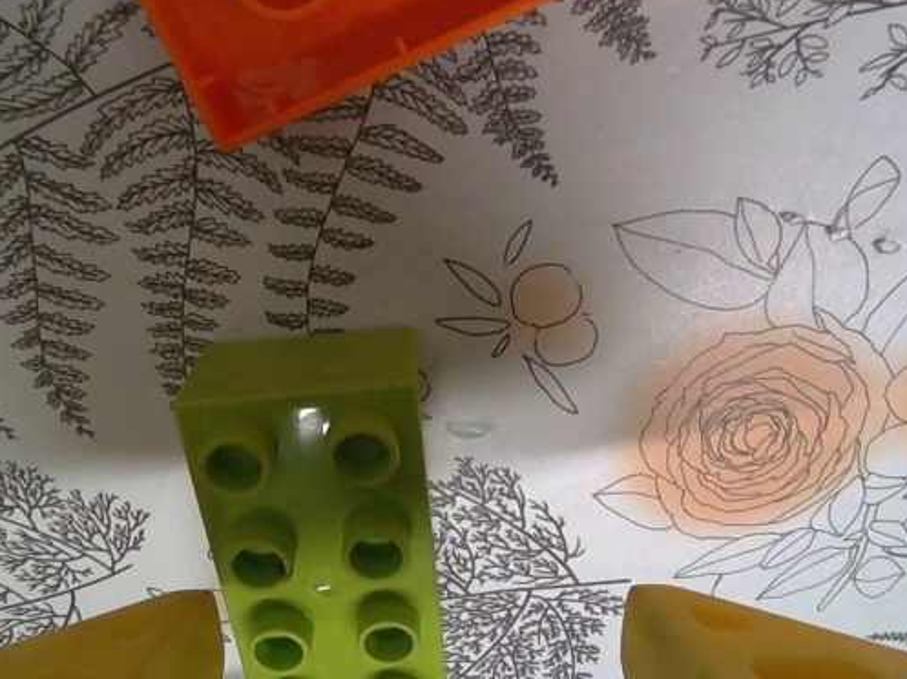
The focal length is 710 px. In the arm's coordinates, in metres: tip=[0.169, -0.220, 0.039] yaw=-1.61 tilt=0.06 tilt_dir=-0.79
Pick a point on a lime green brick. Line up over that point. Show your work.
Lime green brick: pixel (300, 426)
Where the gripper would land: (419, 571)
Offset right in the picture ≈ -0.015 m
Offset up in the picture ≈ 0.025 m
Picture right, in the arm's axes = (cos(yaw), sin(yaw)) = (cos(-1.61), sin(-1.61)) = (-0.039, -0.999)
Picture up, in the arm's axes = (-sin(yaw), cos(yaw)) = (0.999, -0.039)
Move = offset right · picture right + offset up · picture up = -0.015 · (-0.039, -0.999) + 0.025 · (0.999, -0.039) = (0.026, 0.014) m
New position = tip + move = (0.169, -0.220) + (0.026, 0.014) = (0.195, -0.206) m
Length of the move = √(0.026² + 0.014²) = 0.030 m
Already lined up (within 0.02 m)? 0.030 ≥ 0.02, so no
